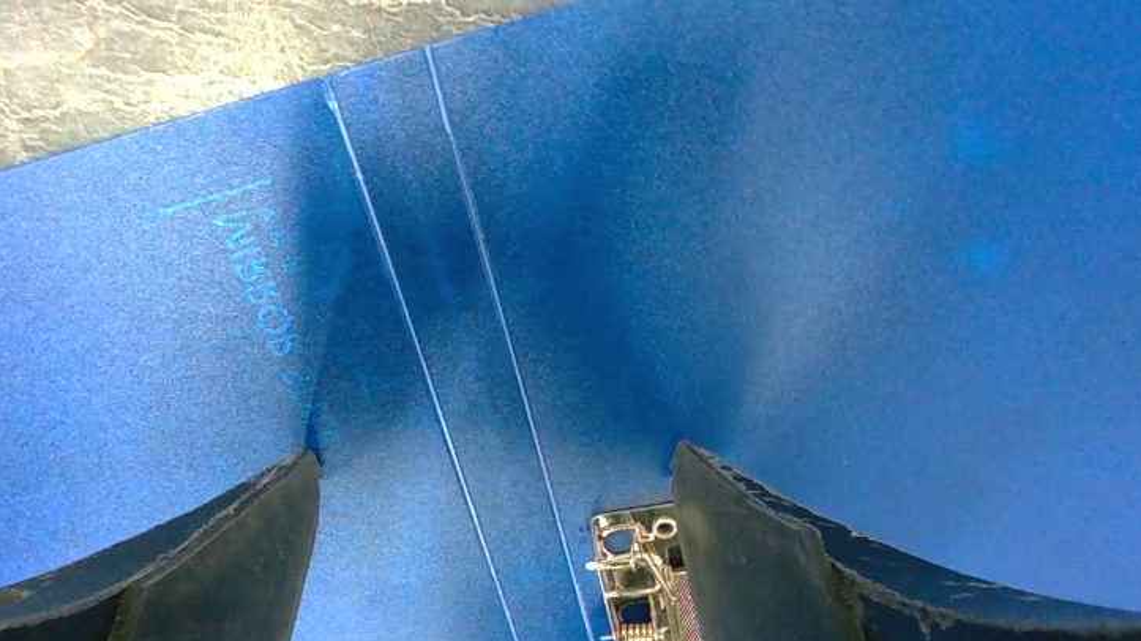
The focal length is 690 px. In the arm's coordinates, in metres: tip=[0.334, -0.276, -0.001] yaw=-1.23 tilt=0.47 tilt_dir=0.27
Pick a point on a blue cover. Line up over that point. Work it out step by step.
Blue cover: pixel (753, 228)
Where the gripper would land: (492, 458)
Offset right in the picture ≈ 0.051 m
Offset up in the picture ≈ 0.051 m
Picture right, in the arm's axes = (cos(yaw), sin(yaw)) = (cos(-1.23), sin(-1.23)) = (0.334, -0.942)
Picture up, in the arm's axes = (-sin(yaw), cos(yaw)) = (0.942, 0.334)
Move = offset right × picture right + offset up × picture up = 0.051 × (0.334, -0.942) + 0.051 × (0.942, 0.334) = (0.065, -0.031) m
New position = tip + move = (0.334, -0.276) + (0.065, -0.031) = (0.399, -0.307) m
Length of the move = √(0.065² + (-0.031)²) = 0.072 m
Lined up already (within 0.02 m)? 0.072 ≥ 0.02, so no
